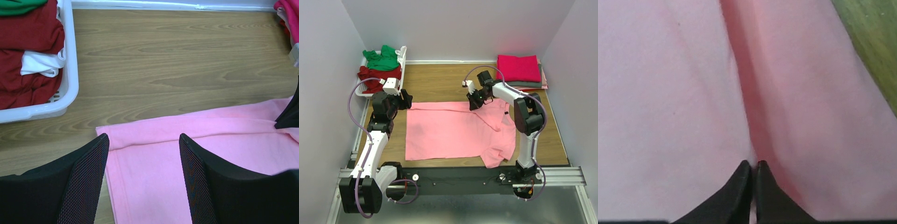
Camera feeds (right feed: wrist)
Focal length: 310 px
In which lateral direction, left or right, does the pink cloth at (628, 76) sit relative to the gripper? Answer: left
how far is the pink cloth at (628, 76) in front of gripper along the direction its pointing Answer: about 54 millimeters
